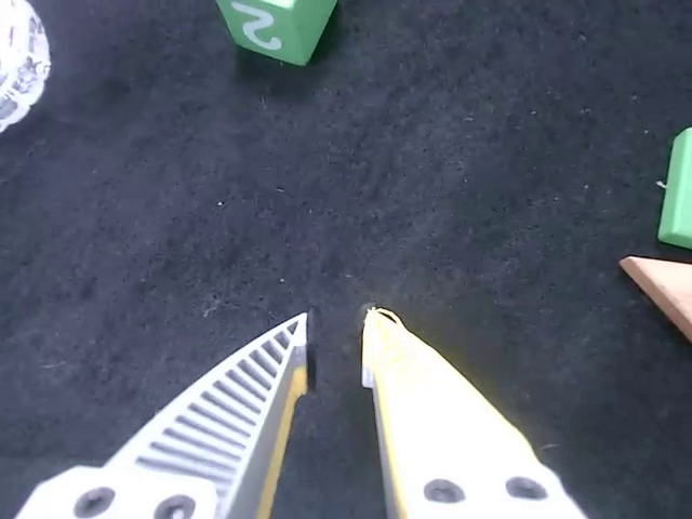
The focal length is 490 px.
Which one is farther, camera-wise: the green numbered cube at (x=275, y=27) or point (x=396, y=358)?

the green numbered cube at (x=275, y=27)

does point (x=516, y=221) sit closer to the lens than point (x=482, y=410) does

no

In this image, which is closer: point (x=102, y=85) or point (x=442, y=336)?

point (x=442, y=336)

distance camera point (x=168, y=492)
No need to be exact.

7 cm

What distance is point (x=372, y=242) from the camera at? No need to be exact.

15 cm

